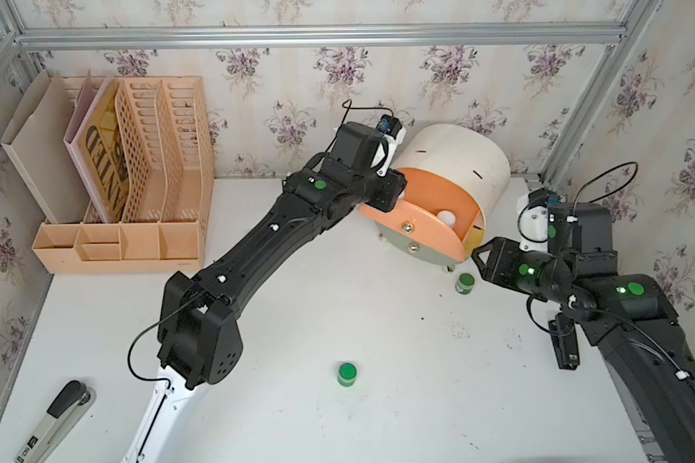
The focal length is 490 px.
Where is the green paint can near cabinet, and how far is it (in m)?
(463, 286), 1.002 m
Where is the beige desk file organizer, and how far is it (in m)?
(148, 166), 1.217 m
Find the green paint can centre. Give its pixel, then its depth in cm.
(348, 371), 88.1 cm
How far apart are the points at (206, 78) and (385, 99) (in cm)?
40.5
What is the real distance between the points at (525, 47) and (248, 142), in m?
0.641
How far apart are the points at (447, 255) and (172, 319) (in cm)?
49.7
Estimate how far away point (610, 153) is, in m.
1.051
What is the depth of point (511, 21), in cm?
98.2
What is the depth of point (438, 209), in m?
0.887
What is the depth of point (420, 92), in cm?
110.5
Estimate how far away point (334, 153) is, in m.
0.698
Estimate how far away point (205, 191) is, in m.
1.193
